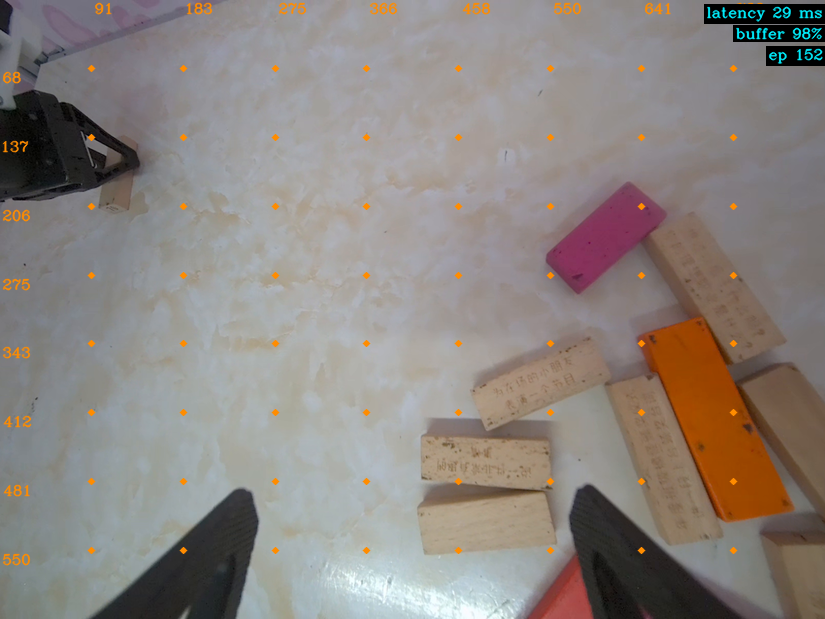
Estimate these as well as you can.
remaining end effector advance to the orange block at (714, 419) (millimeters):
71
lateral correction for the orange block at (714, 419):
right
